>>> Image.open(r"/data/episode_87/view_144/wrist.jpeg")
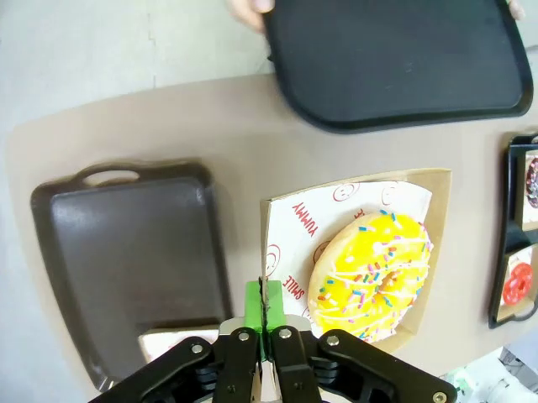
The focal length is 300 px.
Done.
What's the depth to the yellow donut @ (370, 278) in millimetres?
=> 158
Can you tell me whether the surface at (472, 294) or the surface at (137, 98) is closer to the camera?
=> surface at (137, 98)
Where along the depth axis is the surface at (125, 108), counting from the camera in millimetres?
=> 365
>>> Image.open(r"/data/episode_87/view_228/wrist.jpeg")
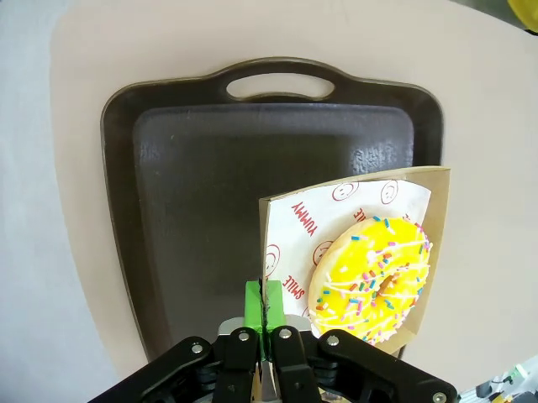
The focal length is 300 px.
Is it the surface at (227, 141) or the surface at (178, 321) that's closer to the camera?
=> surface at (227, 141)
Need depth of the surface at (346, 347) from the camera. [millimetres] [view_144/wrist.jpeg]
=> 96
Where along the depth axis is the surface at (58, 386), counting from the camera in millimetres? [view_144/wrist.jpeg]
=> 439
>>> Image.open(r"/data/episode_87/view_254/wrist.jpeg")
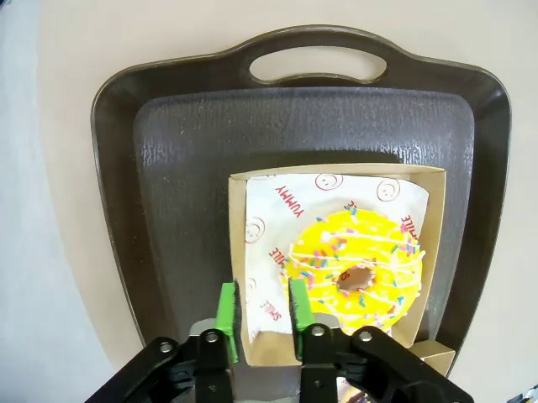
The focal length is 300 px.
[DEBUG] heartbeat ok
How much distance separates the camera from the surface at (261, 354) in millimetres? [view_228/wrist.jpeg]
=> 104
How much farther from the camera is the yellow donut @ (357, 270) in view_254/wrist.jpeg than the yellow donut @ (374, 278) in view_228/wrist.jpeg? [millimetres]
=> 28
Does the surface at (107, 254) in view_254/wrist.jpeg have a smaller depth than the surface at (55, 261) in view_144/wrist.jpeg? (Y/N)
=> Y
